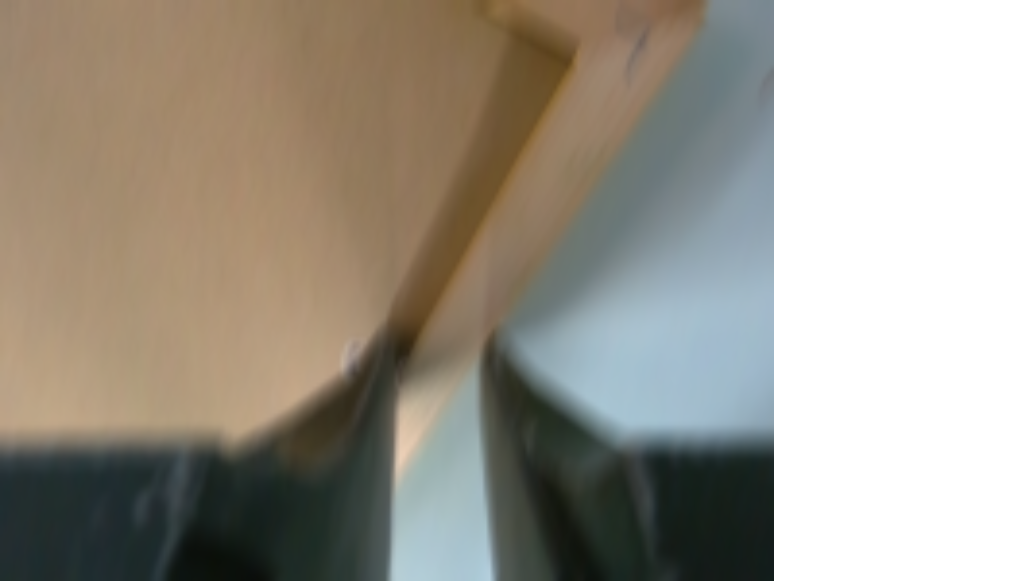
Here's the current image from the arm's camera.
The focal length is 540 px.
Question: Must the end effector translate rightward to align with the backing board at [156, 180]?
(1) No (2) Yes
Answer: 1

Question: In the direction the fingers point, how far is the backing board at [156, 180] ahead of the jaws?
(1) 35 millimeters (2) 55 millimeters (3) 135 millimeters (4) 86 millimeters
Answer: 1

